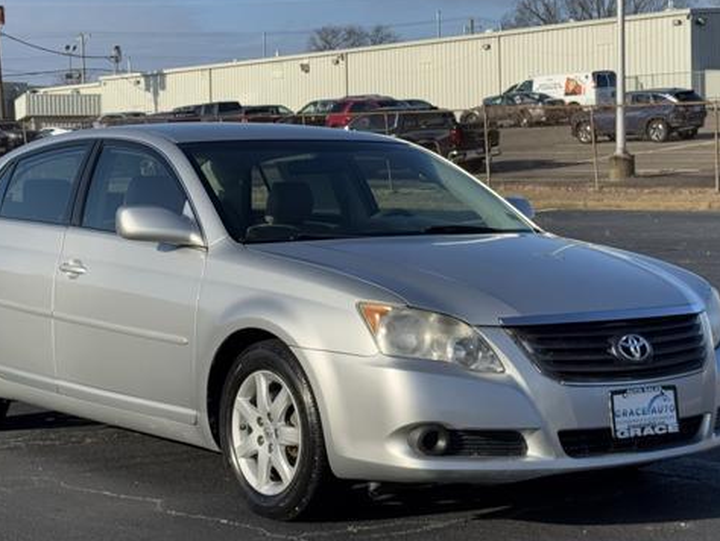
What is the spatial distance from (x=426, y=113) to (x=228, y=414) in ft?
88.8

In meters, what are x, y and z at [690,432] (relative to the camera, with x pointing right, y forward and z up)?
(1.30, 5.18, -0.64)

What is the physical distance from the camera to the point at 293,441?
5095 mm

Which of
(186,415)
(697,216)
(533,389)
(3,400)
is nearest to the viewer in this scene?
(533,389)

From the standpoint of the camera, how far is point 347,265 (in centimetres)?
518

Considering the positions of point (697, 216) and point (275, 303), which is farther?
point (697, 216)

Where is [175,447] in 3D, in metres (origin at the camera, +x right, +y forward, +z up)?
(-0.95, 6.68, -0.91)

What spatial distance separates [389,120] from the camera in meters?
34.5

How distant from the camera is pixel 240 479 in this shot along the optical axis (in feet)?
17.5

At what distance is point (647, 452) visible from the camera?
499cm

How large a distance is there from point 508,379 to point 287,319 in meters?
0.90

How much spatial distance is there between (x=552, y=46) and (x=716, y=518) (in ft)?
218

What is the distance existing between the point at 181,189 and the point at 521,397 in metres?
1.99

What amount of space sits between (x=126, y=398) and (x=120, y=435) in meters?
1.15

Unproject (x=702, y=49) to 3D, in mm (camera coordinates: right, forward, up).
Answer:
(16940, 64863, 10938)

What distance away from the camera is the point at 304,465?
5.02 meters

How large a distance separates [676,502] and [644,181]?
2452 centimetres

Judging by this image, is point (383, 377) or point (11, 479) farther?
point (11, 479)

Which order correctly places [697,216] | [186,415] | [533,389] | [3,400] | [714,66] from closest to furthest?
1. [533,389]
2. [186,415]
3. [3,400]
4. [697,216]
5. [714,66]

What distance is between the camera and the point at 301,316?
16.5 ft

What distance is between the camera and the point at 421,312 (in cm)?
482

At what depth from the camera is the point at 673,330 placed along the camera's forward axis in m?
5.12

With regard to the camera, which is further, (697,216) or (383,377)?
(697,216)
